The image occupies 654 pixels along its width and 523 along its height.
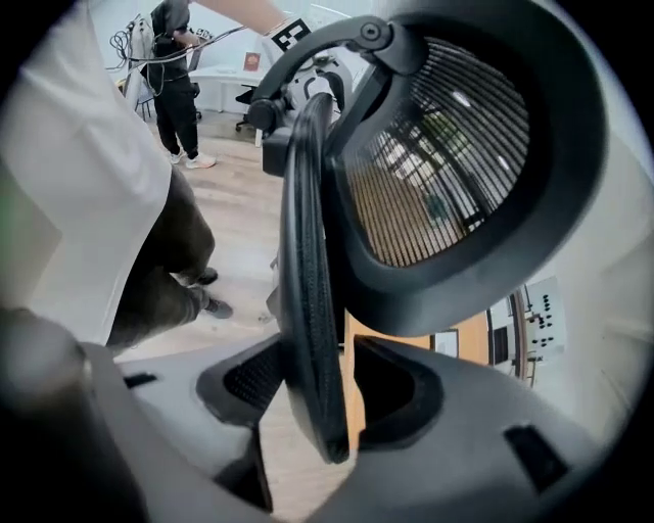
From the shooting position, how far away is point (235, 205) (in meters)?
1.180

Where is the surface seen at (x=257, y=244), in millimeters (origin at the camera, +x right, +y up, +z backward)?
(-509, 120, -1131)

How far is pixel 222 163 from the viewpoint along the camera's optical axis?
128.7cm

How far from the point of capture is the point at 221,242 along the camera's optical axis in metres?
1.027

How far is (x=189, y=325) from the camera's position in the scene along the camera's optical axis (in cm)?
74.9

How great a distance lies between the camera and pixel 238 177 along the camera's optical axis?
1.300 meters

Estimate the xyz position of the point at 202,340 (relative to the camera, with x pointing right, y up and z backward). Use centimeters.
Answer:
(-74.8, -50.2, -74.9)

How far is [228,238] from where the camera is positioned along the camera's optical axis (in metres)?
1.060

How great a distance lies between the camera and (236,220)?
113.7 centimetres

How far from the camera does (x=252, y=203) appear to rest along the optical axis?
1249mm

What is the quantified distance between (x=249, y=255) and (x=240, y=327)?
1.664 ft

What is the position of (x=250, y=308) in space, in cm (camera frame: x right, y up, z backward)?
(-48.1, -32.6, -94.7)

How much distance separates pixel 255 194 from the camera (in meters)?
1.295

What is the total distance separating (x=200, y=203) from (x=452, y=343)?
183.6 centimetres
